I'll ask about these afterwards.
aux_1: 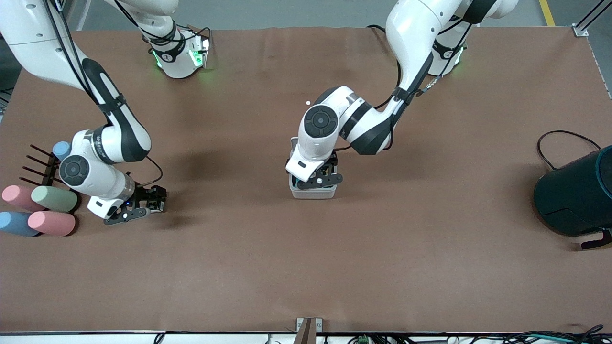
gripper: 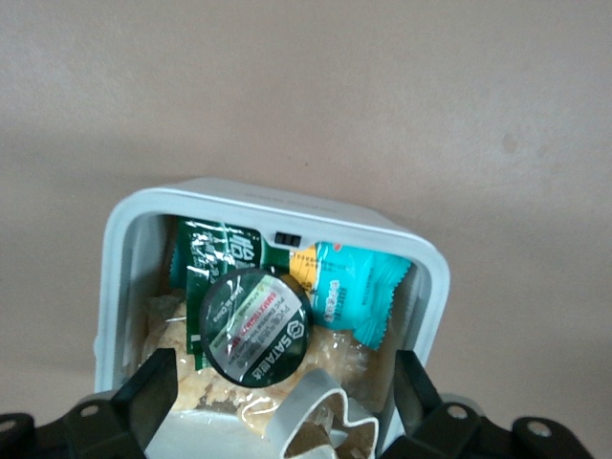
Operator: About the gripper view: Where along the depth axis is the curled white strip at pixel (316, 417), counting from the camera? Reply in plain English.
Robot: Maybe 0.182 meters.
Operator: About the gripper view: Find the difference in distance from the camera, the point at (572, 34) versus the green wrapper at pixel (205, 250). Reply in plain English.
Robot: 0.080 meters, approximately.
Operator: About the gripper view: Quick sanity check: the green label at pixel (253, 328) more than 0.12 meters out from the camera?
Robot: yes
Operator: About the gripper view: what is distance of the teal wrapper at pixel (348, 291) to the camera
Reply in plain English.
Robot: About 0.171 meters.
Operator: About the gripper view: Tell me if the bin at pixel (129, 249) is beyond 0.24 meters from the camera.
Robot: no
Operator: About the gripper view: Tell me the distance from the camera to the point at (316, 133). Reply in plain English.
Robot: 0.262 meters.
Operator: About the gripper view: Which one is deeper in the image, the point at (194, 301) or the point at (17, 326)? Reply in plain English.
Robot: Farther: the point at (17, 326)
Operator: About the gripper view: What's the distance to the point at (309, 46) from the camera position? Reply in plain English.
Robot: It's roughly 0.249 meters from the lens.
